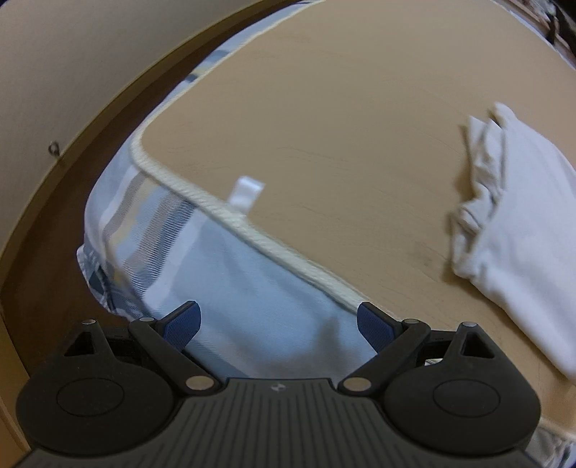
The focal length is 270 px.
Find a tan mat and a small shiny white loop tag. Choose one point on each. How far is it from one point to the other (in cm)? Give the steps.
Tan mat: pixel (324, 126), depth ≈ 26.1 cm
Small shiny white loop tag: pixel (245, 191), depth ≈ 24.0 cm
Difference across the image ≈ 10.9 cm
Depth difference = 26.1 − 24.0 = 2.1 cm
Distance = √(difference across the image² + depth difference²) = √(10.9² + 2.1²) = 11.1 cm
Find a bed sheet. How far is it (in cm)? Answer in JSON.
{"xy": [151, 230], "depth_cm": 23.4}
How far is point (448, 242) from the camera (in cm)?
21.8
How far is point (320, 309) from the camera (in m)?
0.21
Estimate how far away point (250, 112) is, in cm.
27.1
